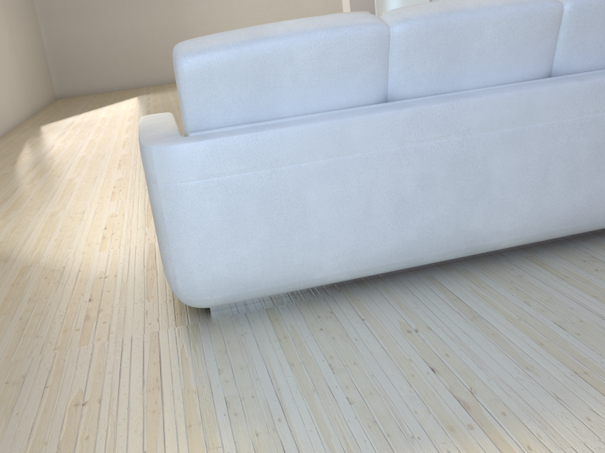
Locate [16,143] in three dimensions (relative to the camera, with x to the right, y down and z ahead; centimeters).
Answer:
(-289, -84, 637)

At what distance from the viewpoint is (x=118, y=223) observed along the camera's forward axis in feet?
10.3

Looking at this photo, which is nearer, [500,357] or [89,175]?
[500,357]

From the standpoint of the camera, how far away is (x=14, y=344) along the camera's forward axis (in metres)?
1.97

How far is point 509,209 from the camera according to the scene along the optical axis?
2.05m

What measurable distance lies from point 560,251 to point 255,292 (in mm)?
1052

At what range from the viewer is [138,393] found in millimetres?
1620

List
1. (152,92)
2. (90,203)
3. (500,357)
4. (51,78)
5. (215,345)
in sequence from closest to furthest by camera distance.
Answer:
(500,357), (215,345), (90,203), (152,92), (51,78)

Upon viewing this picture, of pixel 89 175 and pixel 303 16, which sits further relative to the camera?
pixel 303 16

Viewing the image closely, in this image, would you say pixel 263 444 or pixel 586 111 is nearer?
pixel 263 444

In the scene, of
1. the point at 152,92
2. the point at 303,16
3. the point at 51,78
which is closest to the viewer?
the point at 152,92

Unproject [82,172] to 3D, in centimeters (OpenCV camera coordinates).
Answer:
(-157, -38, 450)

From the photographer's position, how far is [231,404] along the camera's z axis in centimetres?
153

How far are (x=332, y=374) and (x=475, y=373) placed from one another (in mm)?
348

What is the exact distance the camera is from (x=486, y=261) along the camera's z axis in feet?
7.09

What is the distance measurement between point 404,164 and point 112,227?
1706 mm

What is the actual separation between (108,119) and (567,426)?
6.87 meters

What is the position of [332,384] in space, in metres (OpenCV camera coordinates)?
(0.07, 0.39, 1.56)

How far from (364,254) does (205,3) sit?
34.4 ft

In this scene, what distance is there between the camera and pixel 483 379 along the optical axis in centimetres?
150

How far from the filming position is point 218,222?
1835 millimetres

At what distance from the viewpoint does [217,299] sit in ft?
6.32

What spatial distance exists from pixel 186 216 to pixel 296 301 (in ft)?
1.53
